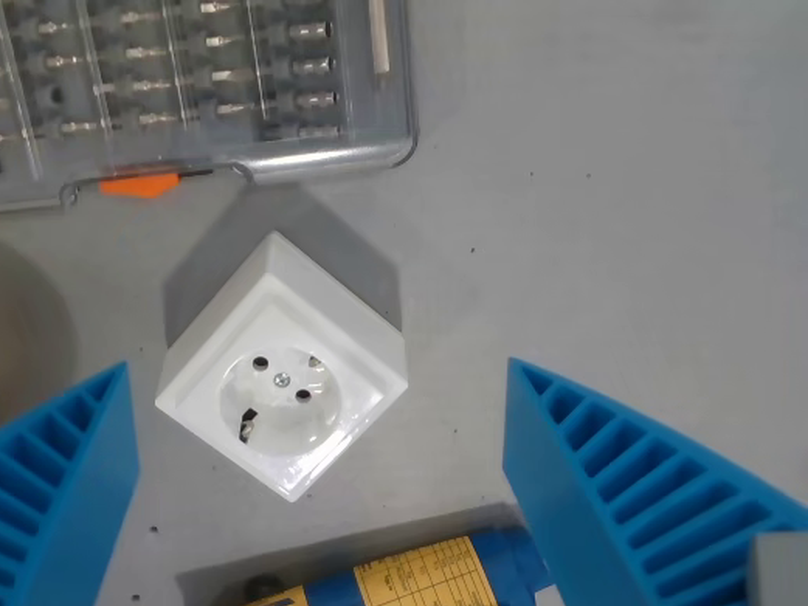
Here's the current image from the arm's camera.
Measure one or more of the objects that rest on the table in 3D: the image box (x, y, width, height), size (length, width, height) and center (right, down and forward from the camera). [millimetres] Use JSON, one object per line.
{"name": "white power socket", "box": [157, 232, 251, 270], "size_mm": [63, 62, 49], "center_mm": [-42, 19, 323]}

